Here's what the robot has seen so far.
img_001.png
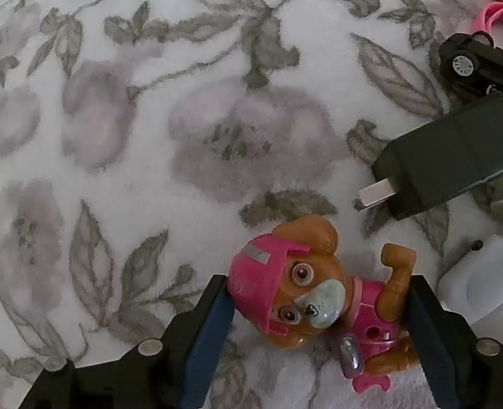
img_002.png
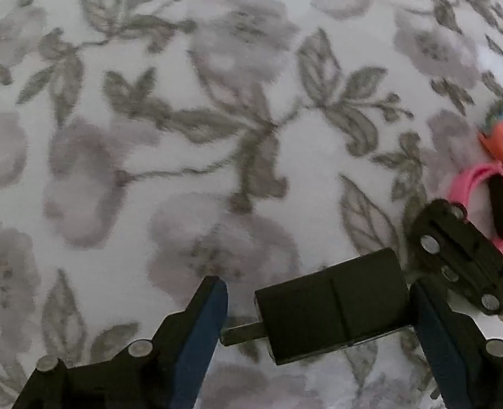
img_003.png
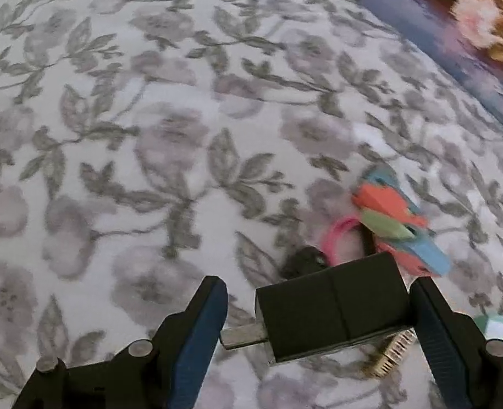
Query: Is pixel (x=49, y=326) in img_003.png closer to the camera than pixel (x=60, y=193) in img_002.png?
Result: no
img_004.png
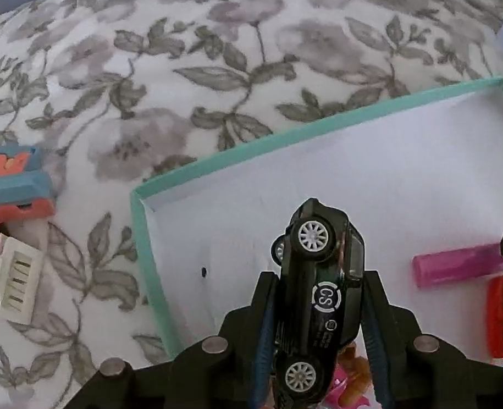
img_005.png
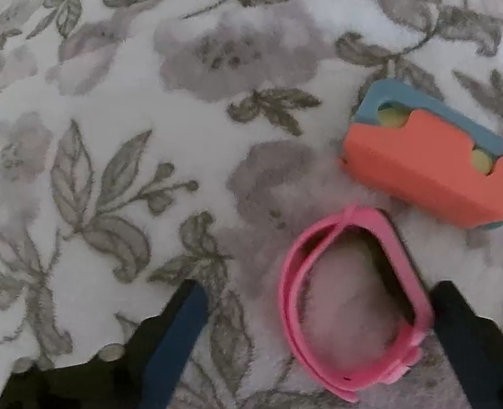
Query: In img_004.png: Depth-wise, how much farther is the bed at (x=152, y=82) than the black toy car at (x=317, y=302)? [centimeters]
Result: 14.6 cm
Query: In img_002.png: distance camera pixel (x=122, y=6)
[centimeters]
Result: 17.1 cm
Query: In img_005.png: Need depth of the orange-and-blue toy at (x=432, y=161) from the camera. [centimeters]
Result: 10.0 cm
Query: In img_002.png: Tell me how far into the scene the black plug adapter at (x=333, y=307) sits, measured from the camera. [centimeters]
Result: 10.2 cm
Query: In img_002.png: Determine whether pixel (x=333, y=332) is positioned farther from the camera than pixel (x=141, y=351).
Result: yes
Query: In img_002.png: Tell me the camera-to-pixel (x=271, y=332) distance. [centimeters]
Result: 10.3 cm
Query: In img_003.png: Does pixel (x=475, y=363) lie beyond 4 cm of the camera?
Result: yes
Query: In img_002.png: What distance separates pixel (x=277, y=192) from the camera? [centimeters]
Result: 16.5 cm
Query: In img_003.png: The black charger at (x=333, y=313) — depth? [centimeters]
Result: 10.2 cm
